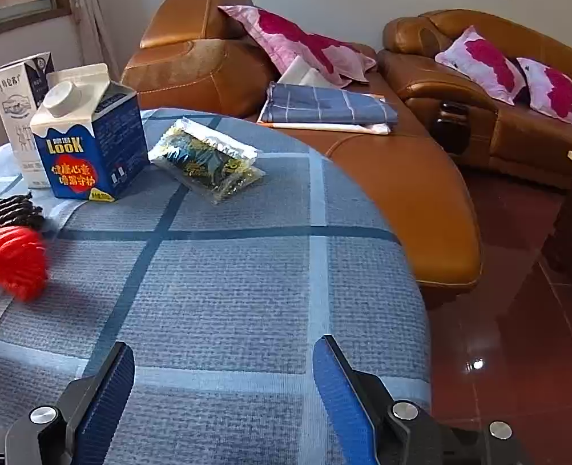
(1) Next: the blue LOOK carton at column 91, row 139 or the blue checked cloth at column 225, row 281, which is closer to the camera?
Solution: the blue checked cloth
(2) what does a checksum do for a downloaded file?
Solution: It lets you check that the file wasn't corrupted or changed.
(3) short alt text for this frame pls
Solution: Gripper over a living room table
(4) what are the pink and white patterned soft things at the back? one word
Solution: Cushions
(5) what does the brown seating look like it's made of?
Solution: It looks like leather or something similar.
